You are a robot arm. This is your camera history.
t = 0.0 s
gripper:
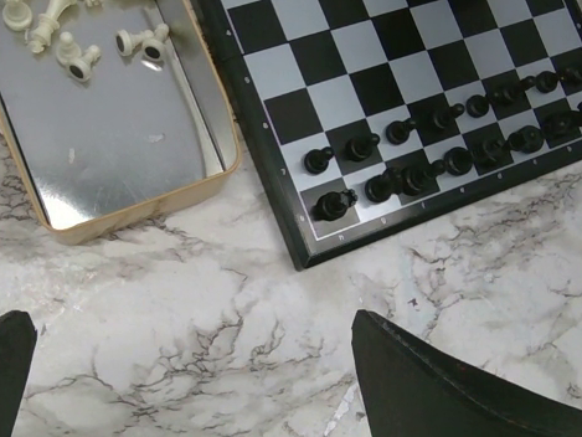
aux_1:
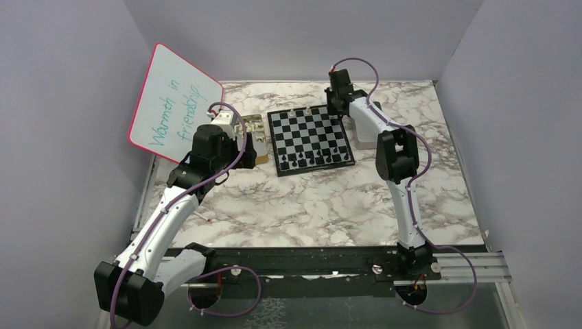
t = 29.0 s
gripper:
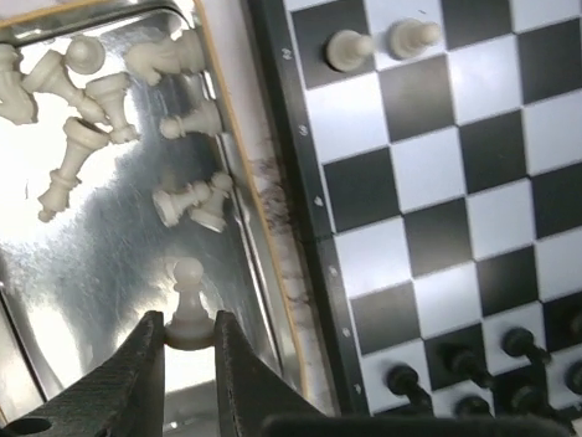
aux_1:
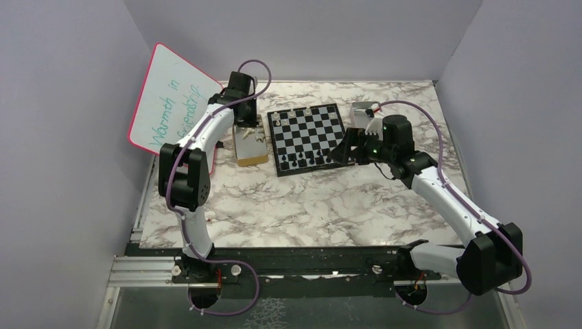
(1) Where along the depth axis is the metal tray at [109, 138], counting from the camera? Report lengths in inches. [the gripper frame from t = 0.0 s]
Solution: approx. 13.0 inches
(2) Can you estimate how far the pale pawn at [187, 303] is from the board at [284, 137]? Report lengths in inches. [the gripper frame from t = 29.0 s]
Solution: approx. 4.4 inches
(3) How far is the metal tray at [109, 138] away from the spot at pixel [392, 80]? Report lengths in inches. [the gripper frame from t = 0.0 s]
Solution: approx. 7.6 inches
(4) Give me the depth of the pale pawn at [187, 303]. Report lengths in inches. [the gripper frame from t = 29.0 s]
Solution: approx. 5.6 inches
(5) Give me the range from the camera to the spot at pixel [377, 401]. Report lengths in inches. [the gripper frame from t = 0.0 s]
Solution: approx. 5.1 inches
